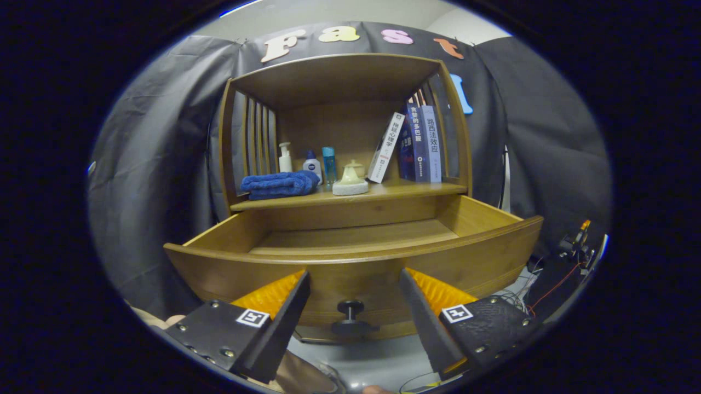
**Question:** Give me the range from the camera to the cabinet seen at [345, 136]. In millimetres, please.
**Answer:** It's about 639 mm away.

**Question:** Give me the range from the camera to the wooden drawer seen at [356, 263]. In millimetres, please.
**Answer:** It's about 140 mm away.

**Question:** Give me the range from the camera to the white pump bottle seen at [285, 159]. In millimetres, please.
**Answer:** It's about 571 mm away.

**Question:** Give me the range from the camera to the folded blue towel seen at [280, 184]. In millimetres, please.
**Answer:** It's about 374 mm away.

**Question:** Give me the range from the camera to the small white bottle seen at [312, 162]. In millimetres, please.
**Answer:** It's about 589 mm away.

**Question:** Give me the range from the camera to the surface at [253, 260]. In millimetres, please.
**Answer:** It's about 140 mm away.

